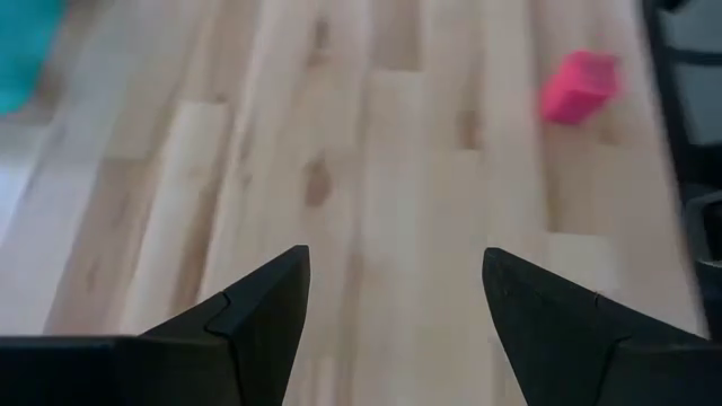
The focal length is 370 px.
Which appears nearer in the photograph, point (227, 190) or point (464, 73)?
point (227, 190)

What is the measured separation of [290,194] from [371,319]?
0.098m

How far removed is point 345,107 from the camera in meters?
0.270

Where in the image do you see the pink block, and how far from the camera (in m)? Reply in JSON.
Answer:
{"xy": [578, 84], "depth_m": 0.236}

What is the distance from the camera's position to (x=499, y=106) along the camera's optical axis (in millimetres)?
274

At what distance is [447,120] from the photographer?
0.269m

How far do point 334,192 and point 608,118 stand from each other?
0.214 meters

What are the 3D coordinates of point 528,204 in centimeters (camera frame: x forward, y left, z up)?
(25.0, -11.3, 0.1)

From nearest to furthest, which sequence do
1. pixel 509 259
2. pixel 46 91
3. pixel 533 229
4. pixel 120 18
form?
1. pixel 509 259
2. pixel 533 229
3. pixel 46 91
4. pixel 120 18

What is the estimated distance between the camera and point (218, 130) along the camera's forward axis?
0.857 feet

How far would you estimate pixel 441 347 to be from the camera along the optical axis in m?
0.220

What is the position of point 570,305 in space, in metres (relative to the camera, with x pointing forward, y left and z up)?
(0.069, -0.040, -0.019)

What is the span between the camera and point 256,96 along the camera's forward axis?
0.888ft

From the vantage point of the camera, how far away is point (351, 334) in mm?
221

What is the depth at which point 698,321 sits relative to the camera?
228 mm

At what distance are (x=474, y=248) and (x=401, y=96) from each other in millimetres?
124

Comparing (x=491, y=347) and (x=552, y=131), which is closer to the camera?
(x=491, y=347)

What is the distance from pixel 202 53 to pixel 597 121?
306mm
